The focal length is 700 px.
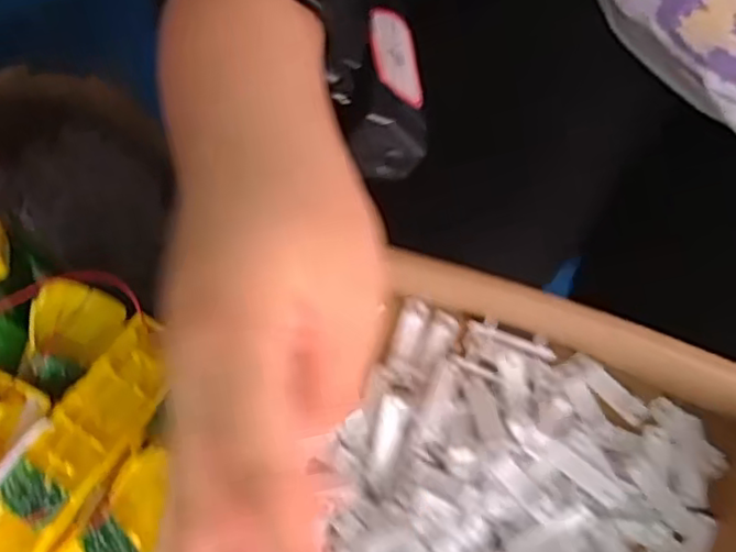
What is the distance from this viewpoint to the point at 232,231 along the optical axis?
0.169 meters

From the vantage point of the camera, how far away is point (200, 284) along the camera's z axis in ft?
0.546

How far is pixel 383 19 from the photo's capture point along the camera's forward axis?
266 millimetres

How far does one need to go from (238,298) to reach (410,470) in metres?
0.157

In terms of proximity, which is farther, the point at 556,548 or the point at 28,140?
the point at 28,140

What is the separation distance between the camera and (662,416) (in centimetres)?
30.9

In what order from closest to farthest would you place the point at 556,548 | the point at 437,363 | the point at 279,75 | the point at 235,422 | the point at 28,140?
the point at 235,422, the point at 279,75, the point at 556,548, the point at 437,363, the point at 28,140

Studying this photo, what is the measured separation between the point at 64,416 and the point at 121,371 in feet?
0.130

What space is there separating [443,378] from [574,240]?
0.175 m

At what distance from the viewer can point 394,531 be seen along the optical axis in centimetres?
28.4

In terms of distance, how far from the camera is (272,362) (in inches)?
6.38

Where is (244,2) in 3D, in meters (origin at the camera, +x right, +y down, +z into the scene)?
(-0.035, -0.075, 0.201)

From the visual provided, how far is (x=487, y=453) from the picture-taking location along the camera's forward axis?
0.285 m

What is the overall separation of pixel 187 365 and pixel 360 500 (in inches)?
6.12

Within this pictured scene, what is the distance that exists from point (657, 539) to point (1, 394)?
323 millimetres

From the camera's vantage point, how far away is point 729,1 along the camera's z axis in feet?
0.710

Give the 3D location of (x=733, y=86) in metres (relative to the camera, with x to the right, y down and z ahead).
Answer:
(0.117, -0.060, 0.251)

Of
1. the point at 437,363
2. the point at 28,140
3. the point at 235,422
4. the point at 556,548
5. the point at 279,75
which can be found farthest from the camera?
the point at 28,140

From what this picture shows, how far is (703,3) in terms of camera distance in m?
0.222

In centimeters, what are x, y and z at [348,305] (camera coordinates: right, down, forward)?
(-0.6, 0.8, 18.5)

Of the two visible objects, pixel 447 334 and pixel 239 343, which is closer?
pixel 239 343

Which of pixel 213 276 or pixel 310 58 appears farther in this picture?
pixel 310 58

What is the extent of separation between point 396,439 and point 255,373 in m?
0.156
